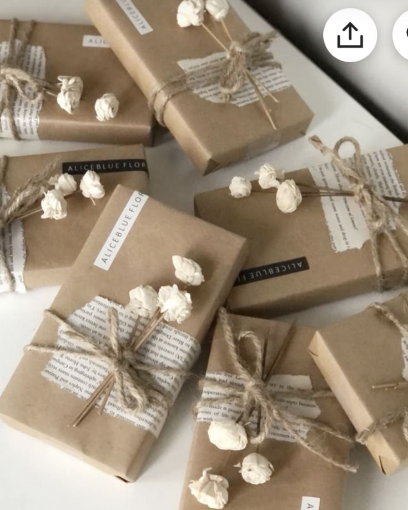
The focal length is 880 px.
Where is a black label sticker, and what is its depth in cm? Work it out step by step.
Location: (104, 167)
Endpoints: (62, 168), (146, 164)
Size in pixels = sqrt((146 - 62)^2 + (168 - 164)^2) = 84 px
True size: about 5.9 cm
Depth = focal length * true size / size in pixels = 880 * 5.9 / 84 = 61.8 cm
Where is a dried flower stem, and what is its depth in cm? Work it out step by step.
Location: (111, 377)
Endpoints: (75, 426), (160, 311)
Size in pixels = sqrt((160 - 75)^2 + (426 - 311)^2) = 143 px
True size: about 8.5 cm
Depth = focal length * true size / size in pixels = 880 * 8.5 / 143 = 52.3 cm
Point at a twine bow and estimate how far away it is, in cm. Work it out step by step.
Location: (267, 397)
Endpoints: (219, 319), (354, 471)
Size in pixels = sqrt((354 - 219)^2 + (471 - 319)^2) = 203 px
True size: about 12.3 cm
Depth = focal length * true size / size in pixels = 880 * 12.3 / 203 = 53.3 cm
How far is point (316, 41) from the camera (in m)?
0.72
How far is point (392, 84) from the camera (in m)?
0.67
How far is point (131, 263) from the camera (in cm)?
55.2
